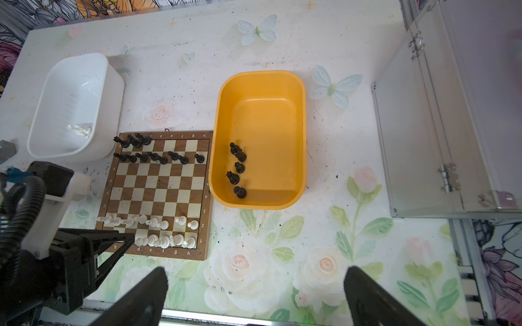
Which side should the board @ (164, 191) be moved toward, right or left in this photo, to come in line with the gripper? right
To get the yellow plastic tray @ (261, 100) over to the board @ (164, 191), would it have to go right or left in the image? left
Does the gripper undershoot the yellow plastic tray @ (261, 100) with its fingertips when it advances 6 inches in its pointing direction? Yes.
Which direction in the image, down or up, should the board @ (164, 191) be moved toward the yellow plastic tray @ (261, 100)? up
